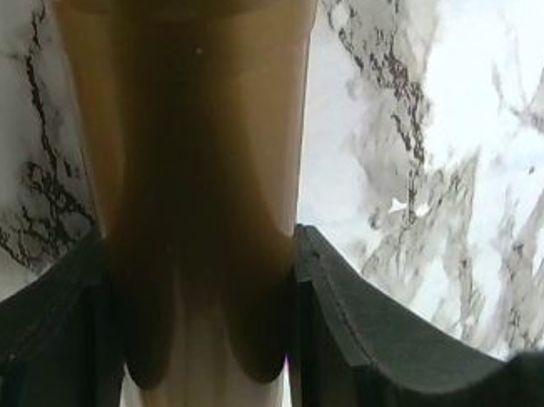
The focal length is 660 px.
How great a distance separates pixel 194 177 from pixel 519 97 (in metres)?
0.128

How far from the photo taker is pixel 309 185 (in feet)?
0.560

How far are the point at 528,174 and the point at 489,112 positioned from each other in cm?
3.0

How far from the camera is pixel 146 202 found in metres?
0.097

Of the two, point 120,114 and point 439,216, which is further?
point 439,216

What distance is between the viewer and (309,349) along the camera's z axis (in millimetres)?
100

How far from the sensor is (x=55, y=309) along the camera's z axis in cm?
9.2

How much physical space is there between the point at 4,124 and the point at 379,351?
9.1 centimetres

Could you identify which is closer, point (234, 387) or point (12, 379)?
point (12, 379)

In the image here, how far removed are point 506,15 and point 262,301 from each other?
10.8 cm

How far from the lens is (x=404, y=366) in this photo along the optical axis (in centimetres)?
7.2

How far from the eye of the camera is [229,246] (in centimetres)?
10.4

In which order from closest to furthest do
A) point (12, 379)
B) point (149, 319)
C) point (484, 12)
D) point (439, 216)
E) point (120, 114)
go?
point (12, 379), point (120, 114), point (149, 319), point (484, 12), point (439, 216)

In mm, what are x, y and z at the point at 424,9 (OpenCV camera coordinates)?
(38, -48, 161)

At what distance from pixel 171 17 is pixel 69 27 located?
0.051 feet

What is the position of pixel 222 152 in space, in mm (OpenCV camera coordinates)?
(-7, -7, 93)

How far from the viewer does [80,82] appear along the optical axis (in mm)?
89

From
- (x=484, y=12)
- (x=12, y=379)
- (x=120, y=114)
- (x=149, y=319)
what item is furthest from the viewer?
(x=484, y=12)

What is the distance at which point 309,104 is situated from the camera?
15.9 cm

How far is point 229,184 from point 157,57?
24mm

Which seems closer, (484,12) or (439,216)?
(484,12)

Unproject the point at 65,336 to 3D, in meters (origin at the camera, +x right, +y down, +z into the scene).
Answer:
(-0.027, 0.017, 0.087)

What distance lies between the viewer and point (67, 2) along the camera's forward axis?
3.11 inches
